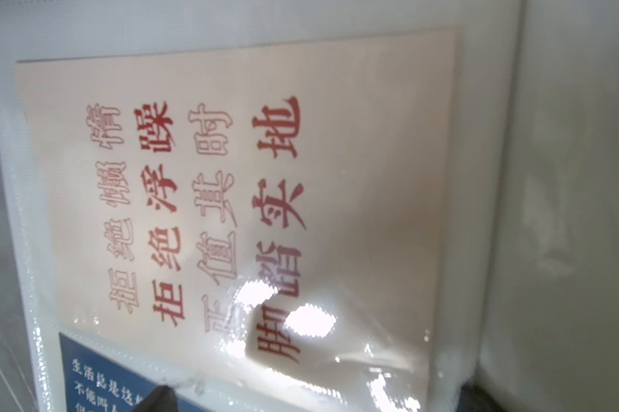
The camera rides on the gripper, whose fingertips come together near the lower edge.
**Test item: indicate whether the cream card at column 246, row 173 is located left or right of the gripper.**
left

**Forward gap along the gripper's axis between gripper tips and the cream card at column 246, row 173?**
approximately 1.1 inches

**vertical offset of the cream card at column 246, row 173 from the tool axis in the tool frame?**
up 2.0 inches

